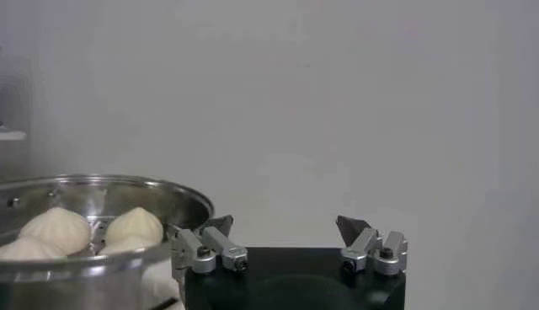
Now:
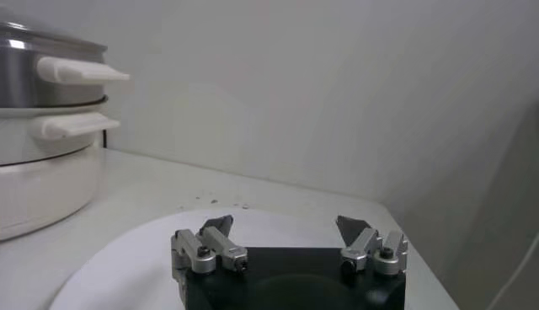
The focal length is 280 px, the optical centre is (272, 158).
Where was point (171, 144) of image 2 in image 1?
hidden
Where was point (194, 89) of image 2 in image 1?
[304, 222]
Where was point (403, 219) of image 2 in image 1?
out of view
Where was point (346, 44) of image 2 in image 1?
[512, 188]
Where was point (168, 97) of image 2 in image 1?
[275, 226]
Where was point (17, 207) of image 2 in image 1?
out of view
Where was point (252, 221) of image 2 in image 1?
out of view
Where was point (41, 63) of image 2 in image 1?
[145, 276]
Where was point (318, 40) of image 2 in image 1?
[465, 180]
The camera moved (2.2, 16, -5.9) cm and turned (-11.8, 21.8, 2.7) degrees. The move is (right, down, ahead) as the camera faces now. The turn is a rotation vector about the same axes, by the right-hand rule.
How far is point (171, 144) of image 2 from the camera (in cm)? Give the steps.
Same point in image 1: hidden, so can't triangulate
Estimated depth ≈ 63.3 cm
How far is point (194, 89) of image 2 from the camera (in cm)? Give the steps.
Same point in image 1: (304, 222)
Lens distortion: small
With the camera's turn undone = (304, 222) rotated by (11.8, -21.8, -2.7) degrees = (197, 165)
Disparity in y = 165 - 89 = 76 px
Pixels from centre = 165 - 158 = 7 px
Depth = (focal length * move down - pixels from centre * move ahead) / disparity = (280 * 16 - 7 * (-5.9)) / 76 = (4480 - (-41.3)) / 76 = 4521.3 / 76 = 59.5 cm
